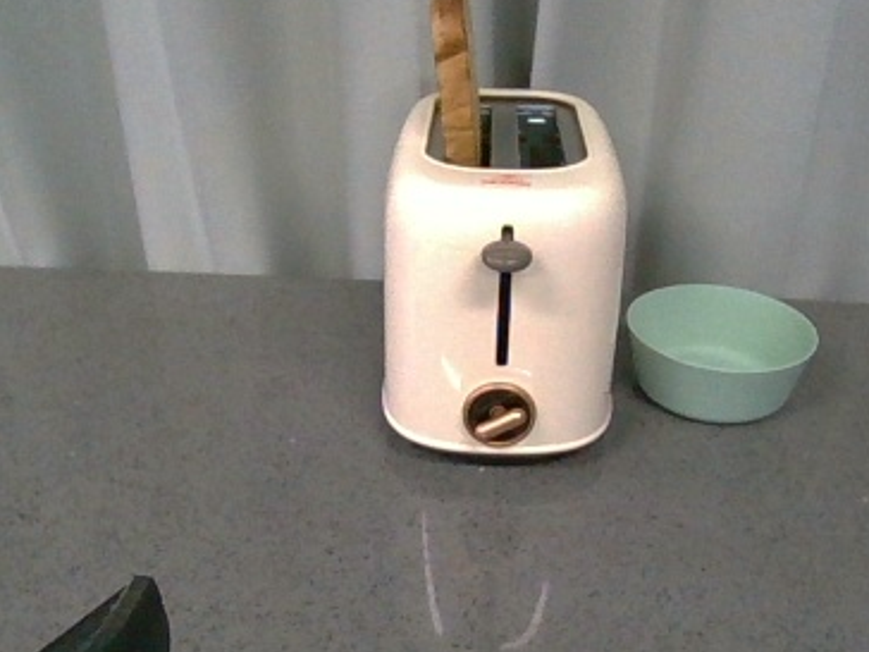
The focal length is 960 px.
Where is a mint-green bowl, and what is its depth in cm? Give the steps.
Location: (717, 378)
Opposite edges: (633, 353), (812, 353)
Size in pixels = 812 - 633 = 179 px
Physical size ≈ 11.4 cm
Depth = focal length · physical size / size in pixels = 960 · 11.4 / 179 = 61.1 cm
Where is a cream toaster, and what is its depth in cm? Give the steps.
Location: (504, 249)
Opposite edges: (384, 272), (621, 276)
Size in pixels = √((621 - 384)² + (276 - 272)²) = 237 px
Physical size ≈ 12.4 cm
Depth = focal length · physical size / size in pixels = 960 · 12.4 / 237 = 50.2 cm
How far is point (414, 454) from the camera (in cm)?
56.3
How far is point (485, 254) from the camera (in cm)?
46.0
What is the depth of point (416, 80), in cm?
66.2
